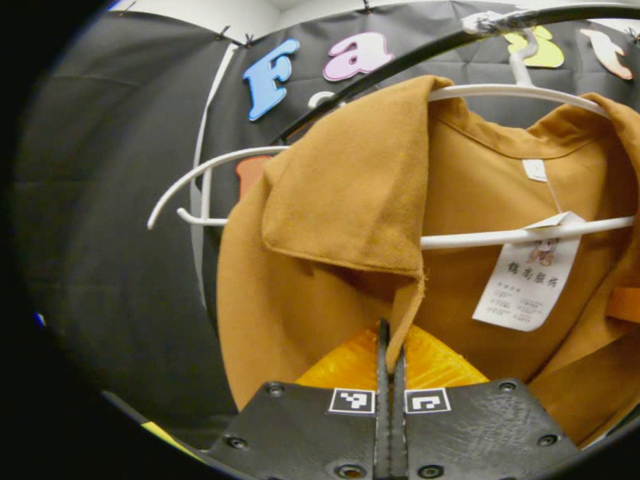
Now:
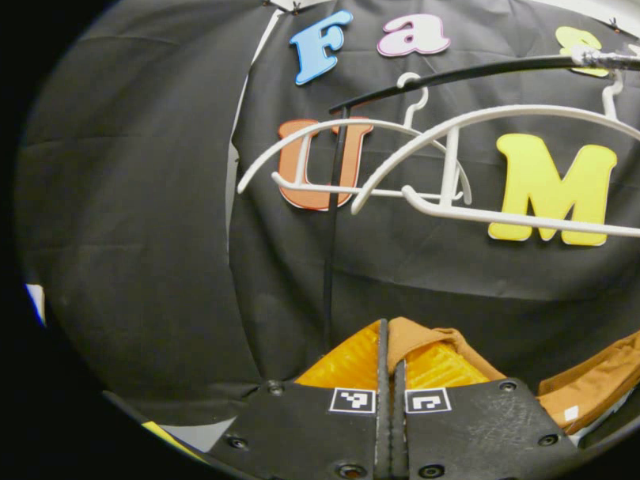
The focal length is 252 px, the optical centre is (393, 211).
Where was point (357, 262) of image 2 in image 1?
hidden
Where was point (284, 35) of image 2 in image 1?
[238, 70]
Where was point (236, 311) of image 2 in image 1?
[218, 350]
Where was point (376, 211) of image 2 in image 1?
hidden
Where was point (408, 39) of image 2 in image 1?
[352, 60]
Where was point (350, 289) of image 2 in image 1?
hidden
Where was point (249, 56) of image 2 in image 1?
[206, 94]
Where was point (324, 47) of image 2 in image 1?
[274, 79]
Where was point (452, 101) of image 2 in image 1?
hidden
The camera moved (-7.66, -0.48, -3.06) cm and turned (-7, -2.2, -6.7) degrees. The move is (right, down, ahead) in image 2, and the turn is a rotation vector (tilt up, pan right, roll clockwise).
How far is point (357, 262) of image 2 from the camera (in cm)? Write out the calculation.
Same point in image 1: hidden, so can't triangulate
Depth ~ 61.3 cm
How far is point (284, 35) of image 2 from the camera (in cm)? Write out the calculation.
Same point in image 1: (238, 70)
Lens distortion: too large to triangulate
Depth ~ 62.6 cm
